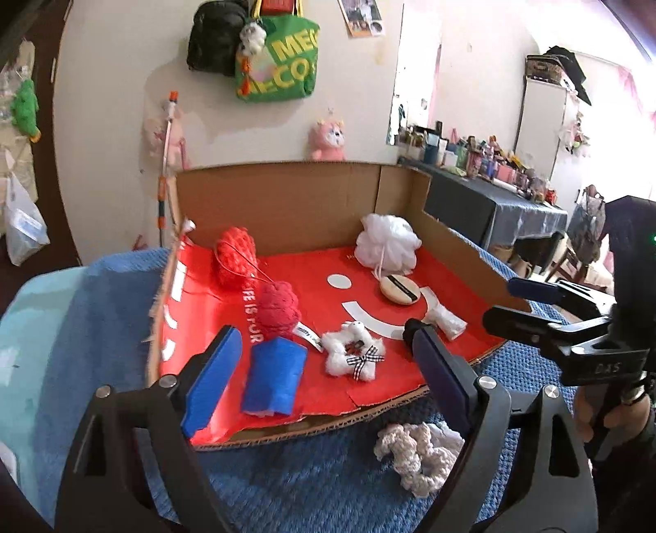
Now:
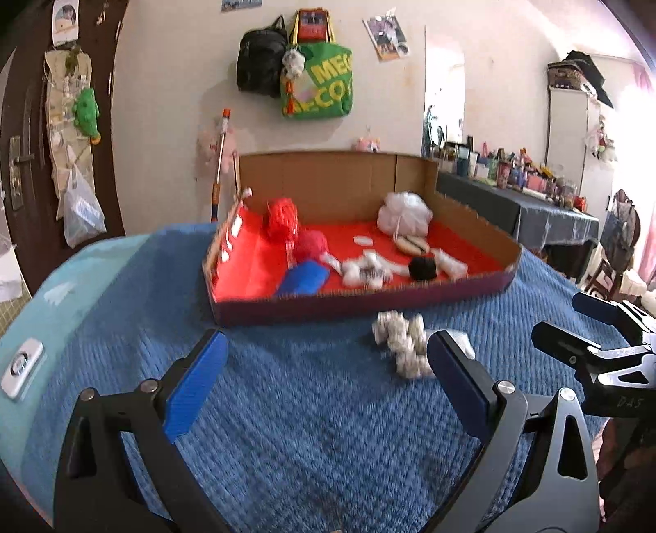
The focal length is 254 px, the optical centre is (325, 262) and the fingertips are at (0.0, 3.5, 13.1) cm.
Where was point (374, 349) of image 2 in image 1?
[374, 463]
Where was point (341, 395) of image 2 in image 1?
[347, 524]
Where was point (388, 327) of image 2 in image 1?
[392, 448]
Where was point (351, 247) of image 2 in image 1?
[326, 296]
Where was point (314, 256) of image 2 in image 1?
[285, 330]
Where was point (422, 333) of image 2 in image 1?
[429, 445]
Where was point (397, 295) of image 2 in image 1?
[400, 405]
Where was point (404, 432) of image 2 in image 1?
out of view
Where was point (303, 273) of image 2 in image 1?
[276, 365]
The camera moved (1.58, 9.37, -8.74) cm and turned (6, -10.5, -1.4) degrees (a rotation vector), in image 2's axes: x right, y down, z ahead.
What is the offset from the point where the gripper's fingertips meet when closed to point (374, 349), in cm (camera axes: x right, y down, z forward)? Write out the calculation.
Same point in image 1: (374, 463)
Lens distortion: too large to triangulate
Depth: about 20.8 cm
Right of the camera: about 4.2 cm
Down from the camera: about 7.5 cm
Offset = (right, down, depth) - fingertips = (4.2, 7.5, 20.8) - (0.0, 3.5, 13.1) = (4.2, 4.0, 7.7) cm
Between the fingers? no
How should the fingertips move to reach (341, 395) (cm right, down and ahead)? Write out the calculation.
Same point in image 1: (347, 524)
Lens distortion: too large to triangulate
Depth: about 16.6 cm
Right of the camera: about 1.1 cm
Down from the camera: about 9.7 cm
Offset = (right, down, depth) - fingertips = (1.1, 9.7, 16.6) - (0.0, 3.5, 13.1) = (1.1, 6.2, 3.5) cm
Between the fingers? no
